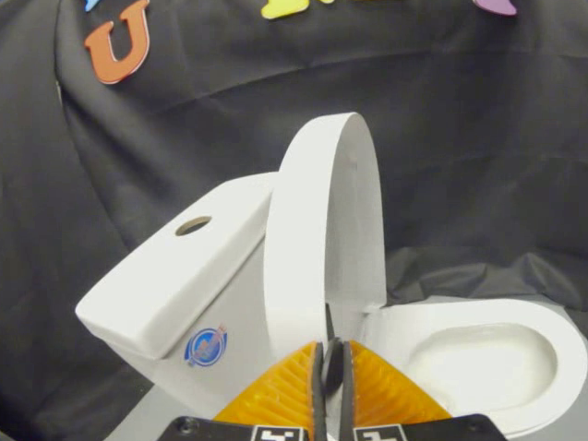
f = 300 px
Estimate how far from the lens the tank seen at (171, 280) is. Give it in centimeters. 23.7cm
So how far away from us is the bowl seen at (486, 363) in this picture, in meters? 0.425m
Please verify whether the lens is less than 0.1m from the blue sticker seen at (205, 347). no
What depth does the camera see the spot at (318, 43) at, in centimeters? 69.3cm
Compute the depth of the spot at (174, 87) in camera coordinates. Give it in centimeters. 84.0cm
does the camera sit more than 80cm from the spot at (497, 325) no
